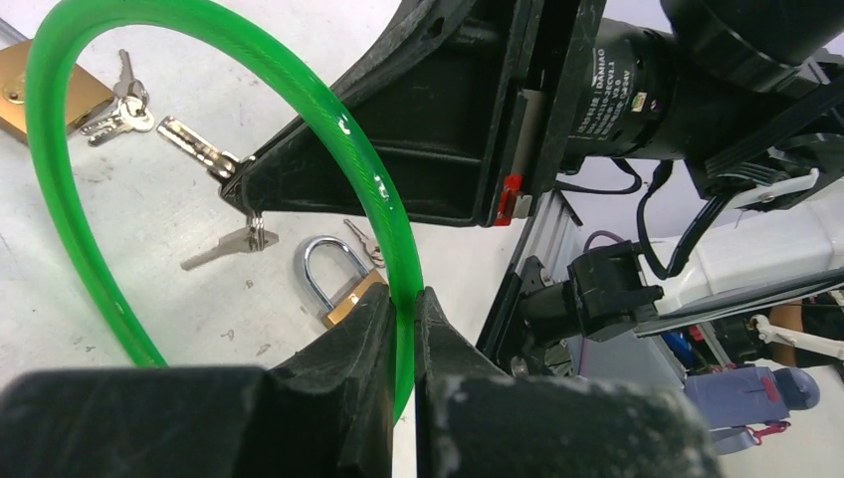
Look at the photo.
- If arms enter from the left and right edges of the photo and the nearer arm always does the grasp, should the right arm take the brass padlock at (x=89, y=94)?
- No
- If you read the photo like a line of English text, does the brass padlock come before or after the middle?
- Before
- Which way should the thin key at (x=127, y=75) slide to reach the nearer side edge of the photo, left or right?
- Left
